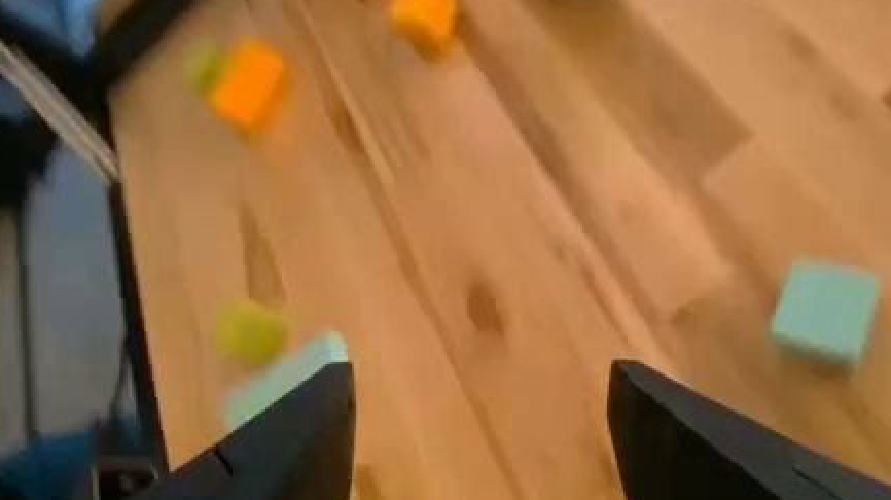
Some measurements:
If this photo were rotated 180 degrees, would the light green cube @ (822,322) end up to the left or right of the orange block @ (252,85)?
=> left
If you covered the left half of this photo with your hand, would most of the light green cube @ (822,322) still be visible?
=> yes
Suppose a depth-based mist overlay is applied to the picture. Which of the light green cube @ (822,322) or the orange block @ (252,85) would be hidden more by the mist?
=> the orange block
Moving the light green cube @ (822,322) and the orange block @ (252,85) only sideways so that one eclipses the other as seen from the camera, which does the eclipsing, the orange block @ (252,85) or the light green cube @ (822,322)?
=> the light green cube
